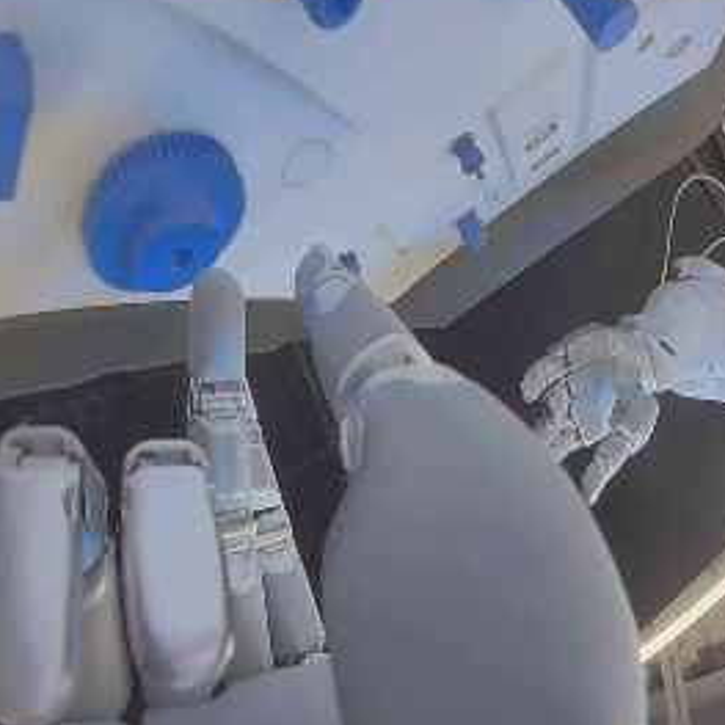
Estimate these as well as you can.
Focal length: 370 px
<question>Tell me the distance between the camera and pixel column 169, row 213.</question>
<answer>About 106 mm.</answer>
<question>How far is pixel column 514, row 183 from where the picture was taken?</question>
<answer>About 296 mm.</answer>
<question>What's the distance to pixel column 254, row 249 from the camera position?</question>
<answer>About 189 mm.</answer>
